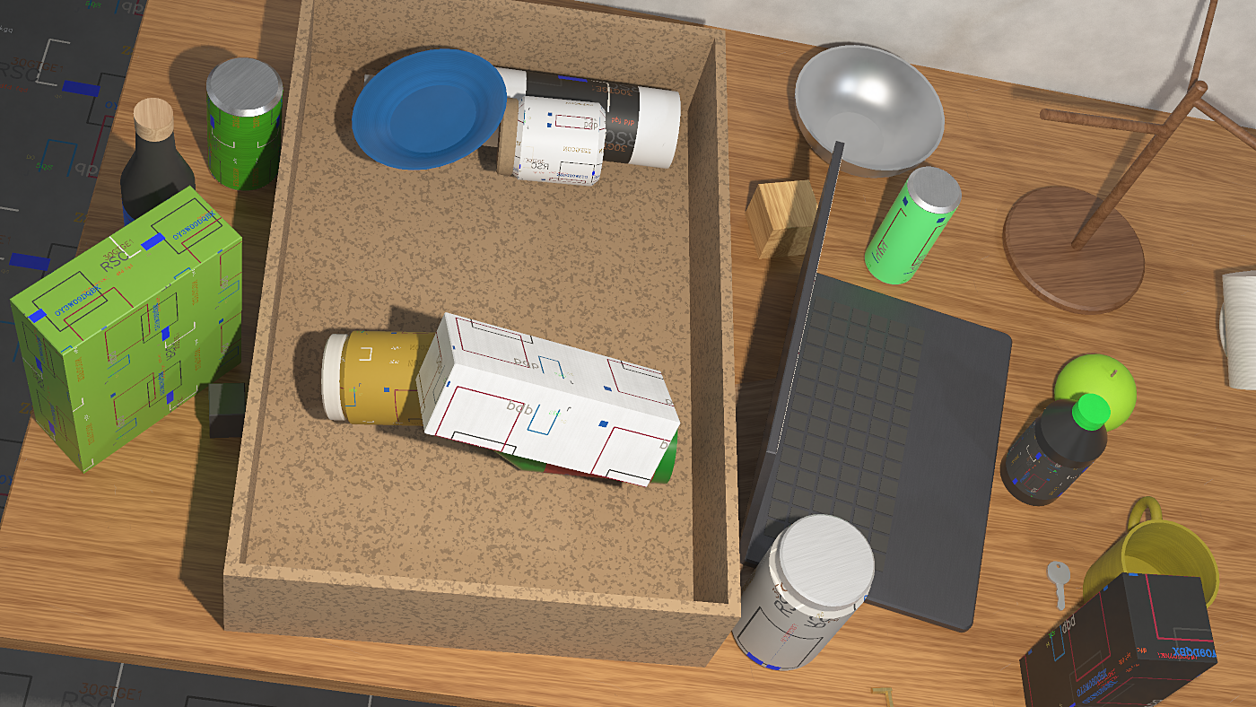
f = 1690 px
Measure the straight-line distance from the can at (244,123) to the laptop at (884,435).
0.64 m.
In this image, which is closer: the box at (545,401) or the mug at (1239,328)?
The box.
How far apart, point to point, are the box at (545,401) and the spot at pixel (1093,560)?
0.57 m.
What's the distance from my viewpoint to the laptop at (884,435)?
1.57 m.
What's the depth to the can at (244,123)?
1.48 m.
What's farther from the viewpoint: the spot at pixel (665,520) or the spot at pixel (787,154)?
The spot at pixel (787,154).
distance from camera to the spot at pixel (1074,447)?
1.49 m.
